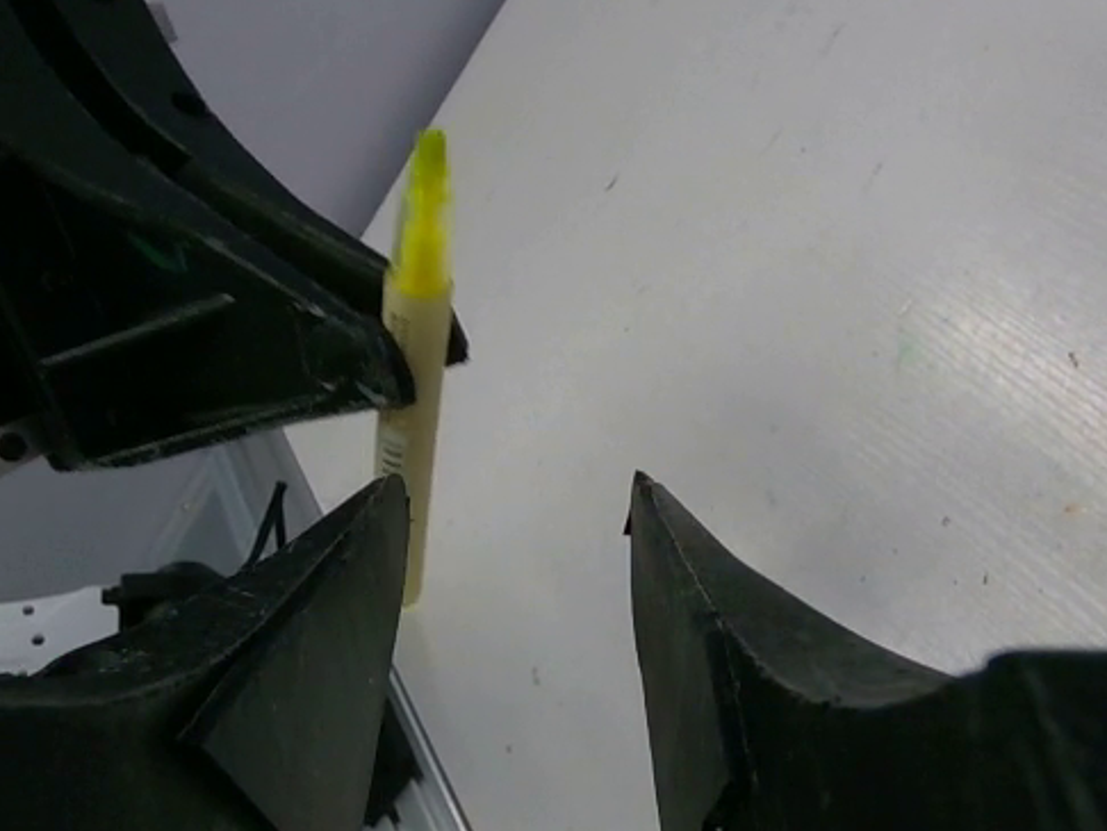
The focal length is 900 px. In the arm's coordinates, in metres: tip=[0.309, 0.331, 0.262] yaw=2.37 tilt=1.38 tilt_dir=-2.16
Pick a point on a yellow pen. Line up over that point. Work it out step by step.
Yellow pen: at (420, 278)
Spot straight below the gripper: (1026, 656)
Error right in the image ≈ 0.008 m (measured parallel to the ground, though from here the point appears left of the landing spot)
Error up in the image ≈ 0.026 m
Image right, in the arm's axes = (cos(yaw), sin(yaw)) = (cos(2.37), sin(2.37)) = (-0.717, 0.697)
Image up, in the arm's axes = (-sin(yaw), cos(yaw)) = (-0.697, -0.717)
Move = error right × image right + error up × image up = 0.008 × (-0.717, 0.697) + 0.026 × (-0.697, -0.717) = (-0.024, -0.013) m
New position = tip + move = (0.309, 0.331) + (-0.024, -0.013) = (0.285, 0.318) m
Distance to move = √((-0.024)² + (-0.013)²) = 0.027 m
Already lined up (within 0.02 m)? 0.027 ≥ 0.02, so no
